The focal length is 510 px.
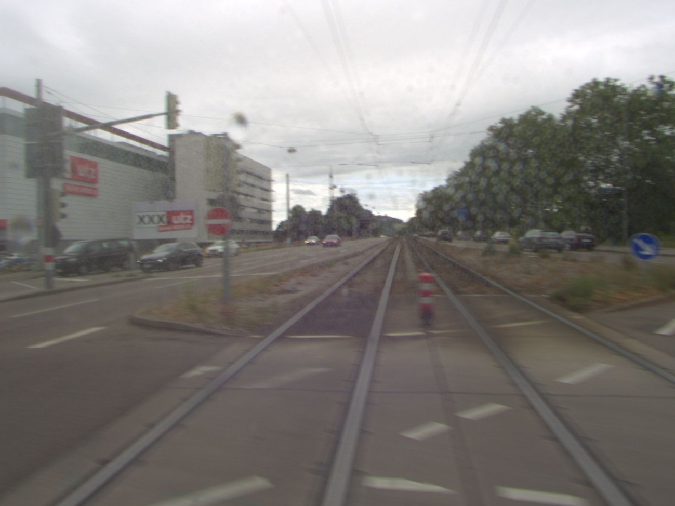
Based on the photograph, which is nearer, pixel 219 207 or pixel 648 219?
pixel 219 207

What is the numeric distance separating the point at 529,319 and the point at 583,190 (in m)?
41.7

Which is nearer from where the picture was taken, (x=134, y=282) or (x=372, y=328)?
(x=372, y=328)

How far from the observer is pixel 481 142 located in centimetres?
7205

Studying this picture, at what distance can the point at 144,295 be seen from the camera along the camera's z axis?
13797 millimetres

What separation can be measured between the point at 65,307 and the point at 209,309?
4746 mm

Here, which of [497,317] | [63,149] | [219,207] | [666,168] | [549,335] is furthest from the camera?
[666,168]

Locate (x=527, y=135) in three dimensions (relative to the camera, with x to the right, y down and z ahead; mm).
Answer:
(23748, -14142, 64036)

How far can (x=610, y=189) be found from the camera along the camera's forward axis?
146 ft

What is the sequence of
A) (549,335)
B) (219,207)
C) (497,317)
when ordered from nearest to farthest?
(549,335), (497,317), (219,207)

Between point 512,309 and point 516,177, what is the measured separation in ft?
195

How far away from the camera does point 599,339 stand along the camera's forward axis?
23.2 feet

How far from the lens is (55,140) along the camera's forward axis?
17.7 m

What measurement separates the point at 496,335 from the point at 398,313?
2481 millimetres

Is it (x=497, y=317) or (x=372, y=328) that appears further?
(x=497, y=317)

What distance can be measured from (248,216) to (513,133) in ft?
219

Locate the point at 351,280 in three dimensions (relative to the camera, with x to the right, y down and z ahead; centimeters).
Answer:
(47, 92, 1760)

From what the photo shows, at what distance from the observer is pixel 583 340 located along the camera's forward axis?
7.01m

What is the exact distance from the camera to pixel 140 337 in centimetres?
760

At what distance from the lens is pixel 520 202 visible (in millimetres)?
78383

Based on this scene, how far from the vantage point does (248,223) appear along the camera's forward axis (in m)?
10.3

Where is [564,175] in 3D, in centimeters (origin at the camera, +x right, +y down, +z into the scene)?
(2178, -721, 4939)

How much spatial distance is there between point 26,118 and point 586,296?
18566 mm
